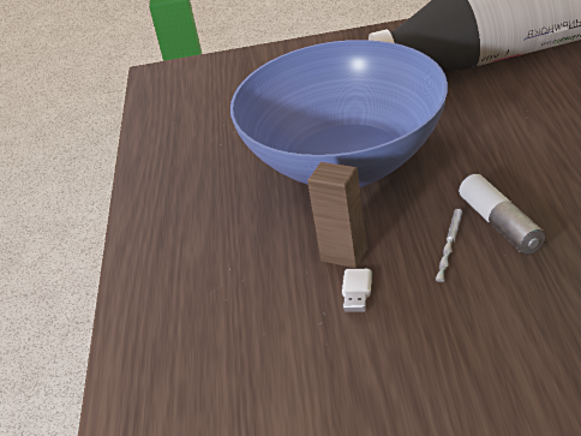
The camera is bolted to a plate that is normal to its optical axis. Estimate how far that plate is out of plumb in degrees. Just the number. 39
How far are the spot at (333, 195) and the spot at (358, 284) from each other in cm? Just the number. 5.5
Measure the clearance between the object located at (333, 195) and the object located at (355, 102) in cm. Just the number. 1.3
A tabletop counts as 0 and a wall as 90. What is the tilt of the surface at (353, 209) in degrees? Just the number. 89
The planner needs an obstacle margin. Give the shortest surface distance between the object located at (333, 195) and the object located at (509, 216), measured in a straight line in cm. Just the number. 7.1
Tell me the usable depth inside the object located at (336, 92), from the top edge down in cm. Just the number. 5.1
